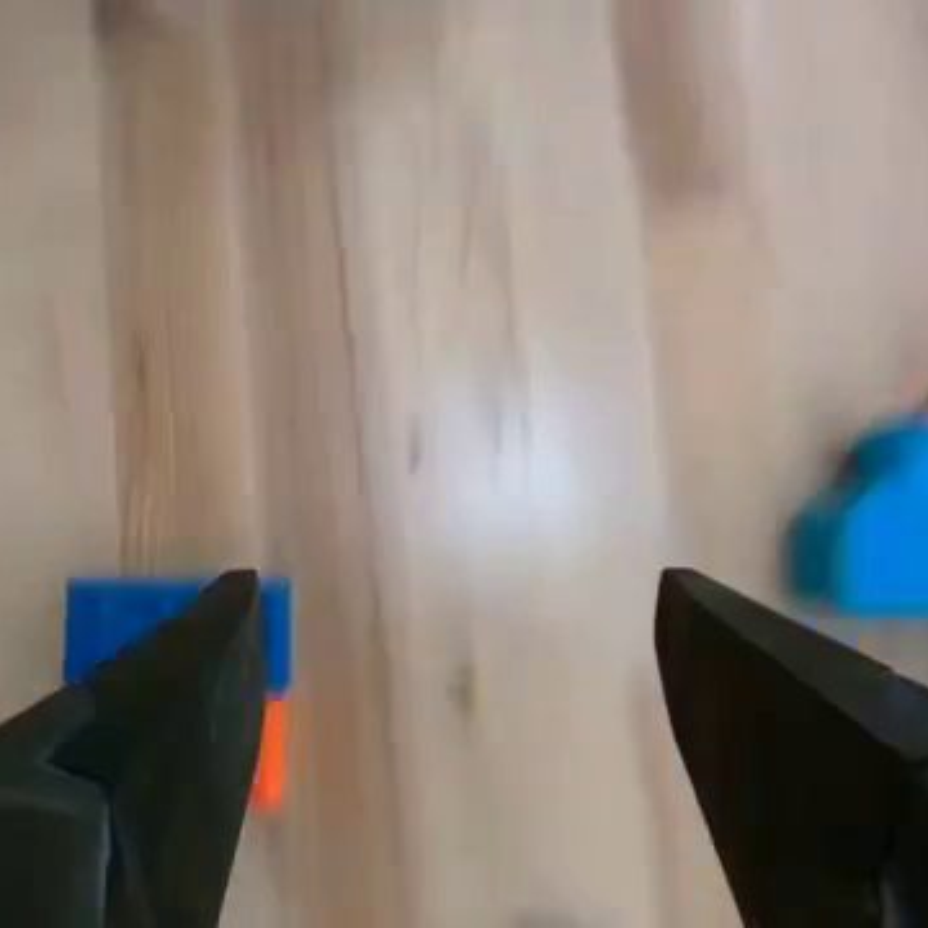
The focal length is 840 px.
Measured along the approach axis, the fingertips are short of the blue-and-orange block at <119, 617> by eleven centimetres.
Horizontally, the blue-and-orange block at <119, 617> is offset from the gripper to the left.
